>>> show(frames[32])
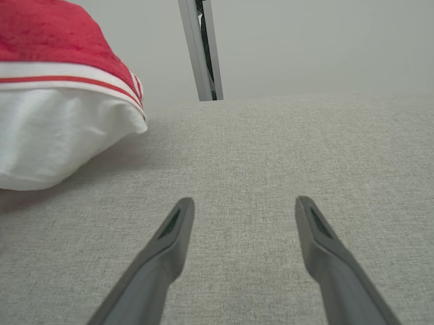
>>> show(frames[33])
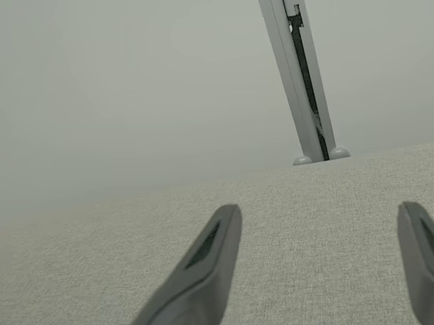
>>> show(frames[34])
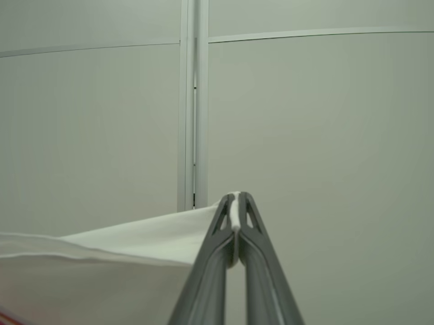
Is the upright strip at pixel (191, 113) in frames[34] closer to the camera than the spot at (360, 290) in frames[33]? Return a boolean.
False
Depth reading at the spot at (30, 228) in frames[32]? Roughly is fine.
20 centimetres
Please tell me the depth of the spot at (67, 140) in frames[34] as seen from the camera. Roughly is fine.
56 centimetres
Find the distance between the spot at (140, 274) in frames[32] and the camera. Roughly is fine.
7 centimetres
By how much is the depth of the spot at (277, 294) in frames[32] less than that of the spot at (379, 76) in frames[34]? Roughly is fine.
30 centimetres
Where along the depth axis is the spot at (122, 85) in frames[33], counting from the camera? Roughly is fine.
72 centimetres
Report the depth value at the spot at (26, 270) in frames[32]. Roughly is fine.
18 centimetres
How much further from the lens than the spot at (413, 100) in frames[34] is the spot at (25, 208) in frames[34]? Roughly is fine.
15 centimetres
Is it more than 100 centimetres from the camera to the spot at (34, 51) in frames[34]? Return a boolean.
False
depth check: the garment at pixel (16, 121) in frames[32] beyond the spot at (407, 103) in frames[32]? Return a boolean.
False
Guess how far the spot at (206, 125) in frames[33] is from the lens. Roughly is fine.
72 centimetres
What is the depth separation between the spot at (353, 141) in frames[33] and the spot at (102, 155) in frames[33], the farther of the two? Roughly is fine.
14 centimetres
